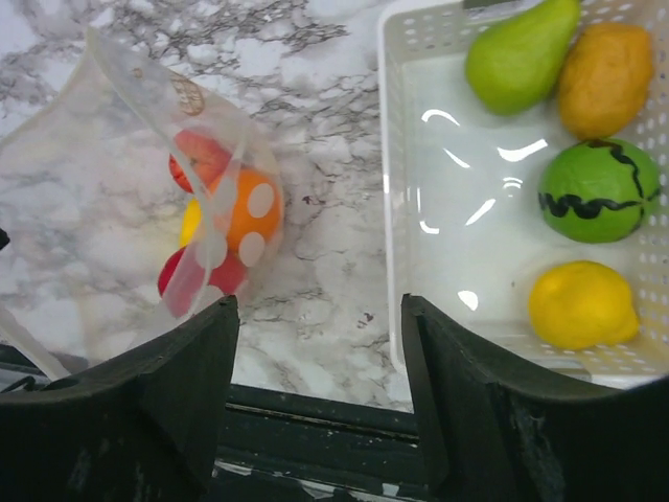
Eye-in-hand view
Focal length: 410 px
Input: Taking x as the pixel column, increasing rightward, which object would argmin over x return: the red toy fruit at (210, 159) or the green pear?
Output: the red toy fruit
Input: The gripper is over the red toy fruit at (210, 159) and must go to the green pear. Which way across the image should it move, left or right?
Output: right
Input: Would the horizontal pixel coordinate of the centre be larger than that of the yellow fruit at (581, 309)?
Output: no
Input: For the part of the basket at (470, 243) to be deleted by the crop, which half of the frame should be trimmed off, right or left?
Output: right
